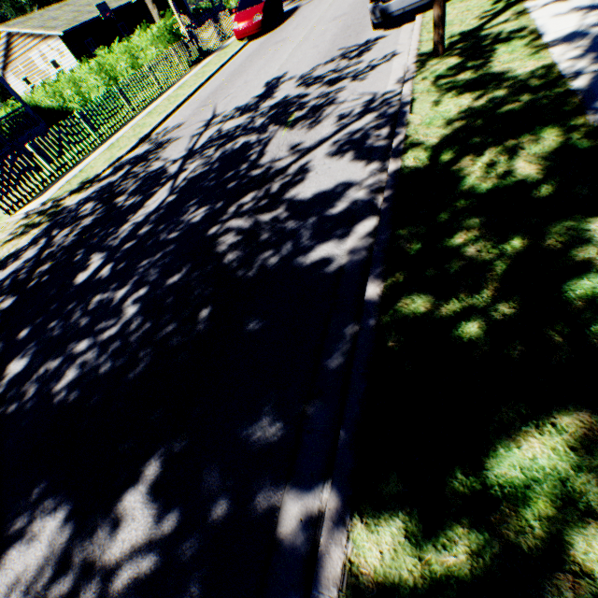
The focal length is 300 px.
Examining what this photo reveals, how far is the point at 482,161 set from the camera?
11.4ft

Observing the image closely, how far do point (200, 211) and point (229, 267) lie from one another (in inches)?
77.8

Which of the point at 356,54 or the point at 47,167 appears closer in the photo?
the point at 356,54

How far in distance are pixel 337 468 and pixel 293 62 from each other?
12054 mm

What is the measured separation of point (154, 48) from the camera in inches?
644

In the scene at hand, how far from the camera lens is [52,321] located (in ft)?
15.8

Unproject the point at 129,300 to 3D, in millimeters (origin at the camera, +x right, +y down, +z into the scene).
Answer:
(-2508, 21, 4422)

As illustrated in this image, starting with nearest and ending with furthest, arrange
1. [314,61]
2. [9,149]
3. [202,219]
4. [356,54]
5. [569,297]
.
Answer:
1. [569,297]
2. [202,219]
3. [356,54]
4. [314,61]
5. [9,149]

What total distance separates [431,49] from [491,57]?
66.3 inches

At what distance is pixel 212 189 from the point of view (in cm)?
586

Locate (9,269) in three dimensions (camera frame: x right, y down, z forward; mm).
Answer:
(-6740, -686, 6969)

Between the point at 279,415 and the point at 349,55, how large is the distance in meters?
9.72

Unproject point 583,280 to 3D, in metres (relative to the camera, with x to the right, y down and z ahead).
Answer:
(2.13, -0.14, 2.24)

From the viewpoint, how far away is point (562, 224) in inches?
102

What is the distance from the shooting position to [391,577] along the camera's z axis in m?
1.62

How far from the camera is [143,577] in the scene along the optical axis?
2.13 metres

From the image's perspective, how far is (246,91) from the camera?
32.1 feet

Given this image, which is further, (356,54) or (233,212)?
(356,54)

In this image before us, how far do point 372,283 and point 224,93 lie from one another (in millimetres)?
11038

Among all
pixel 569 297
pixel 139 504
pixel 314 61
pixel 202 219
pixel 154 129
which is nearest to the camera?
pixel 569 297

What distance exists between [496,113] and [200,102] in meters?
10.8

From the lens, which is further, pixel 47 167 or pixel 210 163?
pixel 47 167

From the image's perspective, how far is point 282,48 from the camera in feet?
39.6
